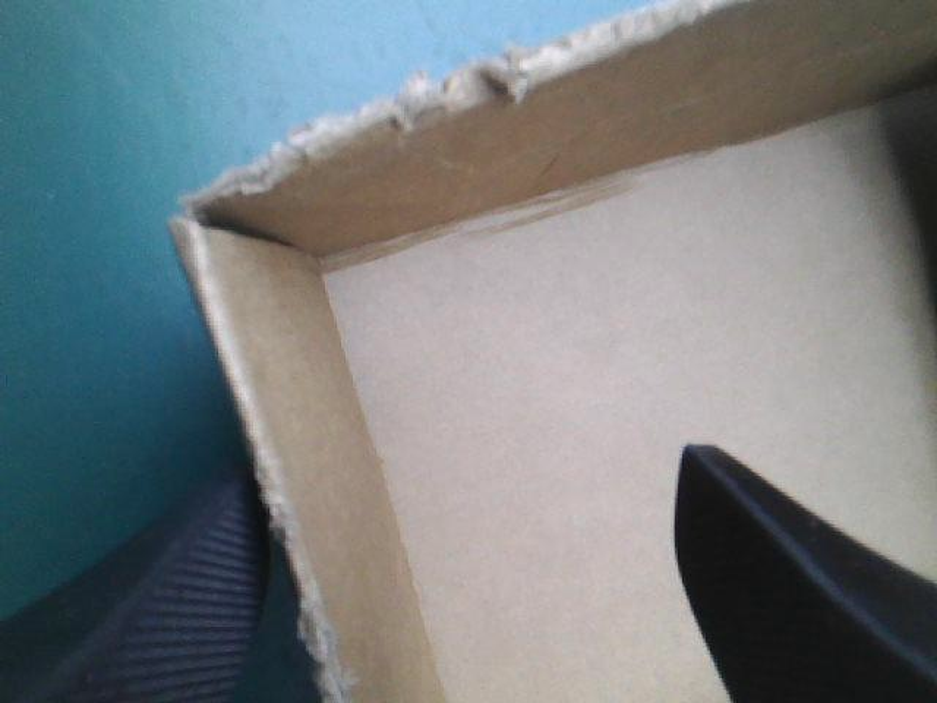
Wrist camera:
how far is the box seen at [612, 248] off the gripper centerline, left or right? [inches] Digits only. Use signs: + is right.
1.7
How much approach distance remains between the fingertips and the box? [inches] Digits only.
4.0
